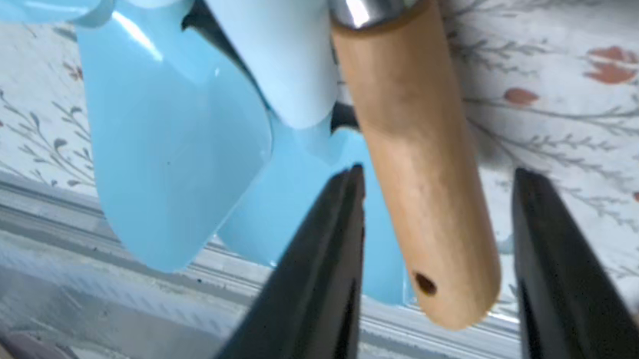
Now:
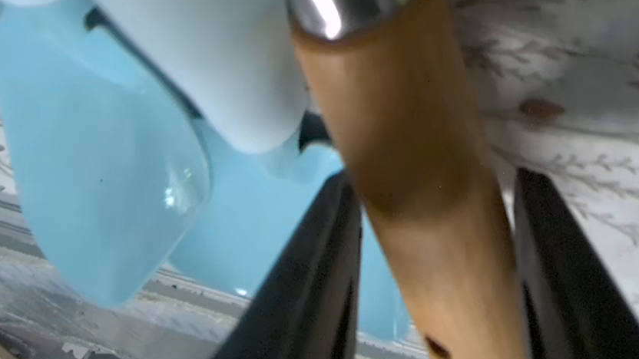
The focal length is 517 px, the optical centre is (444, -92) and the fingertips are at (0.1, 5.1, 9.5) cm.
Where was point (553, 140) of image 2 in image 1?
[531, 123]
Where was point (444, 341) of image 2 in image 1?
[431, 274]
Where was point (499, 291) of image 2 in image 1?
[473, 232]
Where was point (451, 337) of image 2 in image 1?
[437, 270]
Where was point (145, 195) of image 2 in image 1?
[206, 168]
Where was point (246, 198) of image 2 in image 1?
[285, 173]
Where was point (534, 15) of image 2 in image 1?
[512, 21]
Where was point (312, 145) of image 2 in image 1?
[340, 128]
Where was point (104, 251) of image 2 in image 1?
[168, 225]
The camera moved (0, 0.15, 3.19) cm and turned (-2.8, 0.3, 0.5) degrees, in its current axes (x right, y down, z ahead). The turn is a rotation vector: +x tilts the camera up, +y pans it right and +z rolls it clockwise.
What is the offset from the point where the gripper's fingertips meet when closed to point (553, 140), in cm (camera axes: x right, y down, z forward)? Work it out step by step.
Same point in image 1: (531, 123)
Lens distortion: small
With the camera's turn undone = (531, 123) rotated by (2.8, -0.3, -0.5) degrees = (528, 93)
Shift in y = 93 − 140 = -47 px
Pixels from centre = 93 − (-92) = 185 px
Depth = (focal length × move down − pixels from centre × move ahead) / shift = (517 × 0.15 − 185 × 3.19) / (-47) = (77.55 − 590.15) / (-47) = -512.6 / (-47) = 10.9 cm
Right of the camera ≈ 2.3 cm
Down from the camera ≈ 4.6 cm
From the fingertips = (right, down, depth) − fingertips = (2.3, 4.6, 10.9) − (0.1, 5.1, 9.5) = (2.2, -0.5, 1.4) cm
Would closing now pinch that exact spot? maybe
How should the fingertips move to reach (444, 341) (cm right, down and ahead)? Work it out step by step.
Same point in image 1: (431, 274)
Lens distortion: small
With the camera's turn undone = (431, 274) rotated by (2.8, -0.3, -0.5) degrees = (432, 237)
Shift in y = 237 − 341 = -104 px
Pixels from centre = 237 − (-92) = 329 px
Depth = (focal length × move down − pixels from centre × move ahead) / shift = (517 × 0.15 − 329 × 3.19) / (-104) = (77.55 − 1049.51) / (-104) = -971.96 / (-104) = 9.3 cm
Right of the camera ≈ 0.0 cm
Down from the camera ≈ 7.3 cm
From the fingertips = (right, down, depth) − fingertips = (0.0, 7.3, 9.3) − (0.1, 5.1, 9.5) = (-0.1, 2.2, -0.2) cm
Would closing now pinch that exact spot? no
